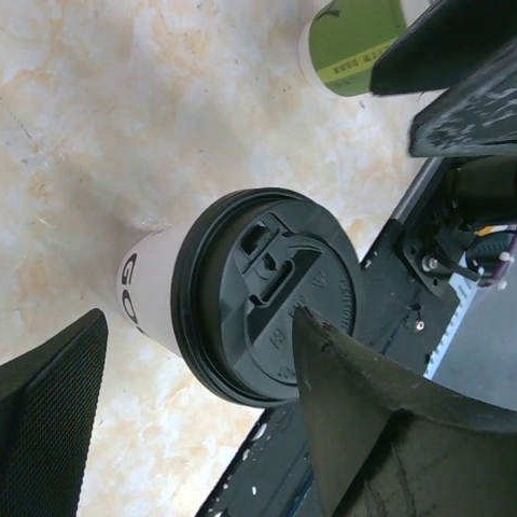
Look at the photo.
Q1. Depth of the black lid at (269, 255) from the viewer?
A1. 7 inches

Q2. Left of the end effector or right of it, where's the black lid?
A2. Right

